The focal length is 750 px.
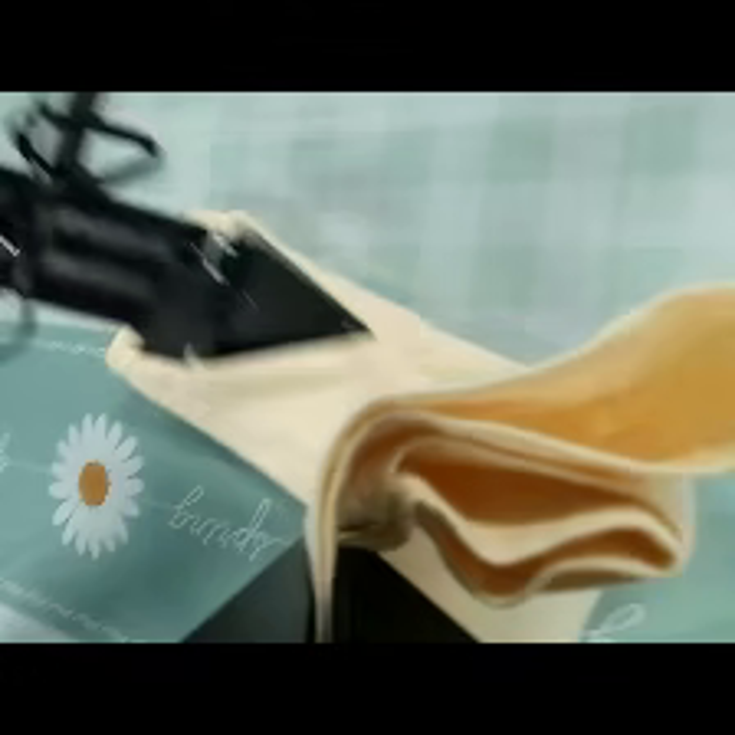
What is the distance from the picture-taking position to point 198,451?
1.883 feet

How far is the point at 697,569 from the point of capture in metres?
0.382

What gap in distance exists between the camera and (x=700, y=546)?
382 millimetres

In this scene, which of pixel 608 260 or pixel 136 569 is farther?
pixel 136 569

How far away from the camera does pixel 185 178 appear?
609 millimetres

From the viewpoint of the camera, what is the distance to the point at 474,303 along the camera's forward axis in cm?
45.7

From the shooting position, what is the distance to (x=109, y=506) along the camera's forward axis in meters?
0.630

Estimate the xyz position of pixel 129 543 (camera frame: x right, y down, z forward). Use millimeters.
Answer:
(-155, 110, 613)

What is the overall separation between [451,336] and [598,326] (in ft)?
0.287

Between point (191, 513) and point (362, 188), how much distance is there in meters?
0.270

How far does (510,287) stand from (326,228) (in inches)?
5.71

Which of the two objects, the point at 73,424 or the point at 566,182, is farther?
the point at 73,424

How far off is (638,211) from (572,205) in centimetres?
3.6

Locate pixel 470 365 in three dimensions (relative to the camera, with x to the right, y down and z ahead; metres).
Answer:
(0.091, -0.026, 0.452)

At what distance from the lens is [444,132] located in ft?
1.574

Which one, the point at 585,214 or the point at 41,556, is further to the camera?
the point at 41,556

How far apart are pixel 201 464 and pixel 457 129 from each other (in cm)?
29.7

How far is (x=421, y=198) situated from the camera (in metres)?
0.483

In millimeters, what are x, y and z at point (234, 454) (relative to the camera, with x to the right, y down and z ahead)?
(-62, 34, 551)

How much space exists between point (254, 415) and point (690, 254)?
0.289 m

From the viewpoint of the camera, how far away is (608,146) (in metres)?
0.421
